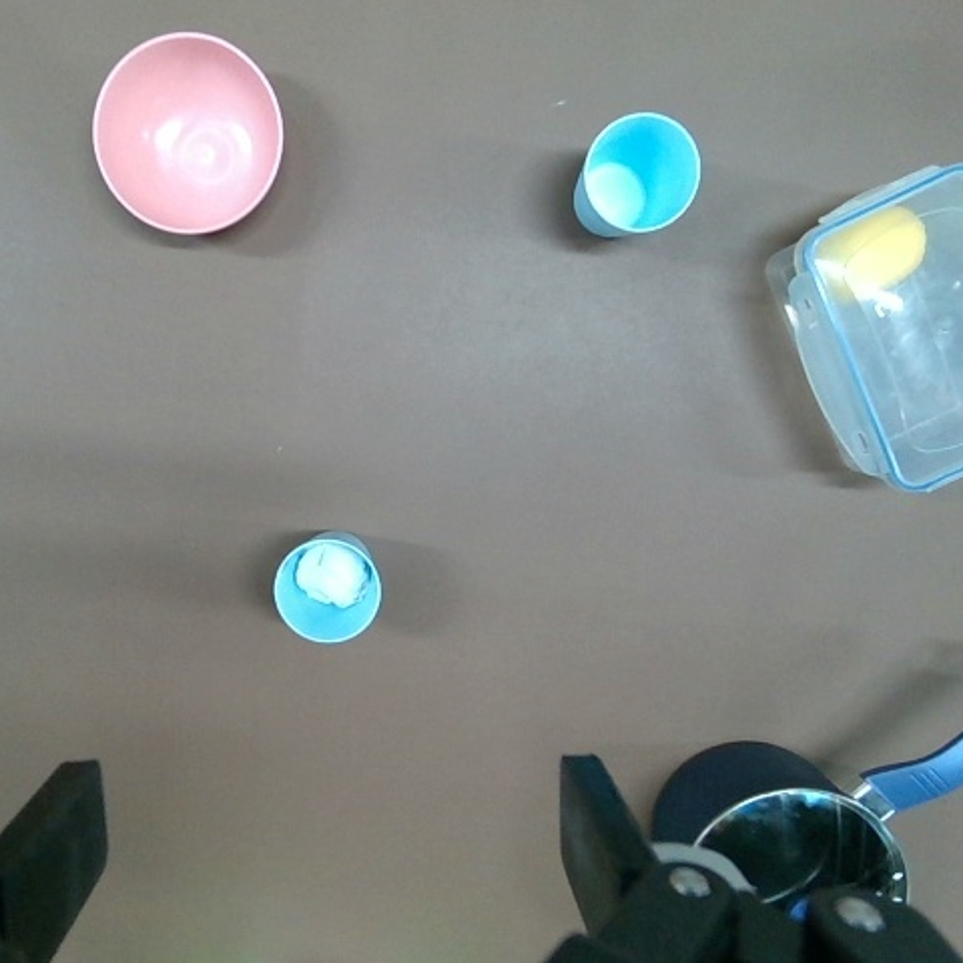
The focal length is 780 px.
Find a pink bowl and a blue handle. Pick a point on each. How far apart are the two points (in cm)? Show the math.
Pink bowl: at (187, 129), depth ≈ 58.3 cm
Blue handle: at (909, 783), depth ≈ 56.0 cm
Gap across the image ≈ 72.1 cm
Depth gap = 58.3 - 56.0 = 2.3 cm
Straight-line distance = √(gap across the image² + depth gap²) = √(72.1² + 2.3²) = 72.1 cm
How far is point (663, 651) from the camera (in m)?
0.635
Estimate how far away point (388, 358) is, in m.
0.610
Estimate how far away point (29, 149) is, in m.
0.596
